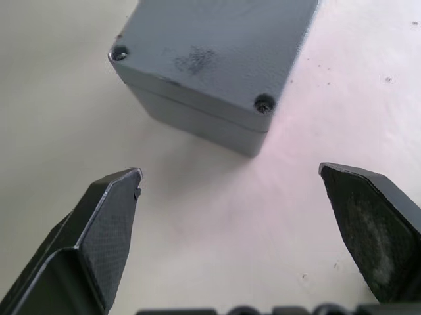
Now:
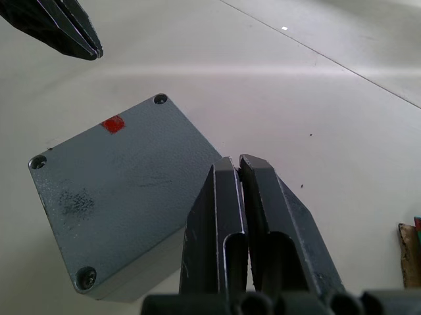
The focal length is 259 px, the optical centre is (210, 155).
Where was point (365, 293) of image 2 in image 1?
on the gripper
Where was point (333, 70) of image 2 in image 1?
out of view
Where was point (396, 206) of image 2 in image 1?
out of view
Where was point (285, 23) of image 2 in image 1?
out of view
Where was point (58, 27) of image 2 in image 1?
out of view
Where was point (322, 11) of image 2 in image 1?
out of view
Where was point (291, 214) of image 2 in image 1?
on the gripper
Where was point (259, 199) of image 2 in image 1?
on the gripper
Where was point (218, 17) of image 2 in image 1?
out of view
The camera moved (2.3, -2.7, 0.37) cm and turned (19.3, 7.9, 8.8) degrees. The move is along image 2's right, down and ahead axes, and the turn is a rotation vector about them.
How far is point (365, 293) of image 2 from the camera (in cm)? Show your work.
Same point in image 1: it moves with the camera, so can't triangulate
Depth ≈ 5.2 cm
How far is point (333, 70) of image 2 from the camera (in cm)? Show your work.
Same point in image 1: out of view, so can't triangulate
Depth ≈ 22.8 cm
